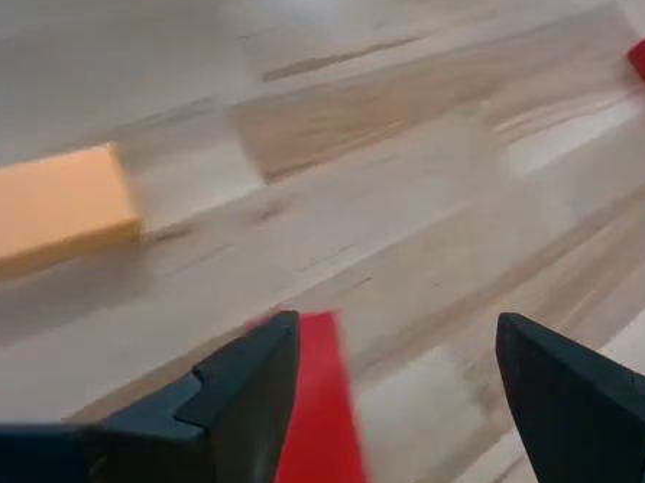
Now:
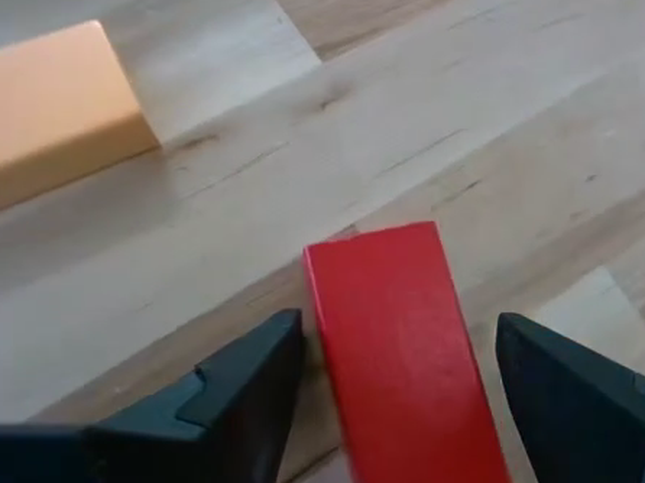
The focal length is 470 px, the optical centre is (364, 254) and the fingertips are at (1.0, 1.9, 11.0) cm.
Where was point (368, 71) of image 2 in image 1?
[299, 194]
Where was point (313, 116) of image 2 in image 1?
[257, 223]
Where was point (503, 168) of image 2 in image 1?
[385, 271]
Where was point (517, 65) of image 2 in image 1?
[399, 200]
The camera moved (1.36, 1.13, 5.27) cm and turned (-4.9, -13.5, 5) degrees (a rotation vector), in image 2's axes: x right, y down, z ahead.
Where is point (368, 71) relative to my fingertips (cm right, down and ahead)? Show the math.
Match in image 1: (299, 194)
Lens distortion: small
Without the rotation = (299, 194) rotated by (4.9, 13.5, -5) degrees = (403, 154)
Shift in y = 154 - 71 = 83 px
Pixels from centre = 154 - 254 = -100 px
Depth = (focal length * move down - pixels from centre * move ahead) / shift = (470 * 1.13 - (-100) * 5.27) / 83 = (531.1 - (-527)) / 83 = 1058.1 / 83 = 12.7 cm
Right of the camera = (x - centre x) * depth / focal length = (368 - 364) * 12.7 / 470 = 0.1 cm
Down from the camera = (y - centre y) * depth / focal length = (71 - 254) * 12.7 / 470 = -4.9 cm
From the fingertips = (right, down, depth) - fingertips = (0.1, -4.9, 12.7) - (1.0, 1.9, 11.0) = (-0.9, -6.8, 1.7) cm
Between the fingers? no
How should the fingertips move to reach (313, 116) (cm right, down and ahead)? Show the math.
Match in image 1: (257, 223)
Lens distortion: small
Without the rotation = (257, 223) rotated by (4.9, 13.5, -5) degrees = (365, 188)
Shift in y = 188 - 116 = 72 px
Pixels from centre = 188 - 254 = -66 px
Depth = (focal length * move down - pixels from centre * move ahead) / shift = (470 * 1.13 - (-66) * 5.27) / 72 = (531.1 - (-347.82)) / 72 = 878.92 / 72 = 12.2 cm
Right of the camera = (x - centre x) * depth / focal length = (313 - 364) * 12.2 / 470 = -1.3 cm
Down from the camera = (y - centre y) * depth / focal length = (116 - 254) * 12.2 / 470 = -3.6 cm
From the fingertips = (right, down, depth) - fingertips = (-1.3, -3.6, 12.2) - (1.0, 1.9, 11.0) = (-2.3, -5.5, 1.2) cm
Between the fingers? no
